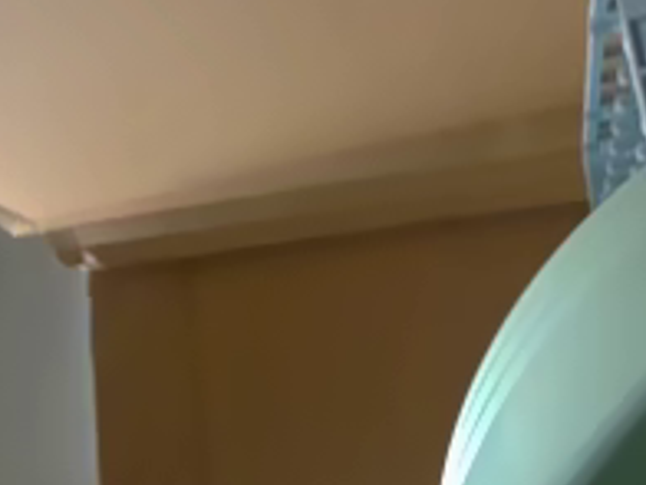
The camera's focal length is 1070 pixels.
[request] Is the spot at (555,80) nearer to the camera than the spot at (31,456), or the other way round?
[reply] the spot at (555,80)
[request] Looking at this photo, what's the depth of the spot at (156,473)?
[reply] 1.25m
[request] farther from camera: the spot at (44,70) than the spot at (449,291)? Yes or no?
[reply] no
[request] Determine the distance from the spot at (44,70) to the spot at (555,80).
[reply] 0.49m
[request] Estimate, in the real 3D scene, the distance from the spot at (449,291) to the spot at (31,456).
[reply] 1.95m
